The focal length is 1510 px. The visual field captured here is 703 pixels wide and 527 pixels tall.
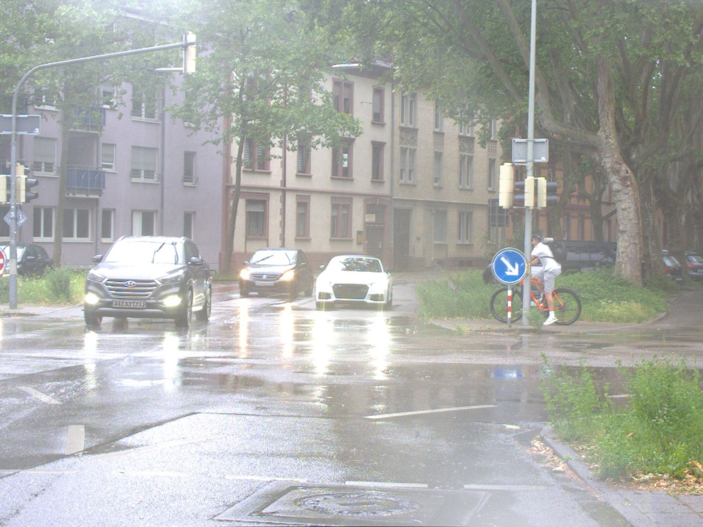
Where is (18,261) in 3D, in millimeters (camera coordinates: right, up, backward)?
(-6623, 36, -29856)

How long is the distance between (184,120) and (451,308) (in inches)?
1522

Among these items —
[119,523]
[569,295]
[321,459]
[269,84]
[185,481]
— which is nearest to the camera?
[119,523]

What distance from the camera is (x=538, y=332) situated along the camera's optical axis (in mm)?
27528

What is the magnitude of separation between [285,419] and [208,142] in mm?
59459

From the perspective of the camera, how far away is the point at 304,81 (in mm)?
64056

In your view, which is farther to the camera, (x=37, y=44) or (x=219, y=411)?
(x=37, y=44)

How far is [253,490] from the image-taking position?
890cm

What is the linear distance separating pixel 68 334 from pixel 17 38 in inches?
1017

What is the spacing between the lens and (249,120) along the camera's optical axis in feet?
210

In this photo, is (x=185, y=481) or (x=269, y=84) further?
(x=269, y=84)

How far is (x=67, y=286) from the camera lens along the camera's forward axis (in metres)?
35.4

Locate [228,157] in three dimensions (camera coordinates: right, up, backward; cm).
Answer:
(-592, 509, -7229)

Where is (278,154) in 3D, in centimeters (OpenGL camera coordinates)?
(-367, 545, -7601)

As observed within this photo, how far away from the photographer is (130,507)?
824 centimetres

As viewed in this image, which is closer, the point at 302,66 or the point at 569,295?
the point at 569,295

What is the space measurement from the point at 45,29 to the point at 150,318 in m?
29.1

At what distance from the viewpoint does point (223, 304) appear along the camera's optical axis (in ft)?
98.3

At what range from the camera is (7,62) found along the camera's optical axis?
5178 centimetres

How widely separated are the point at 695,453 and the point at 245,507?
314 centimetres

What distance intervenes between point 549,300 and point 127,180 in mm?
38148

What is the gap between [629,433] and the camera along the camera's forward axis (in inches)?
426

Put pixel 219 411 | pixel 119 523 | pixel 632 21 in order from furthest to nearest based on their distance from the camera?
pixel 632 21, pixel 219 411, pixel 119 523
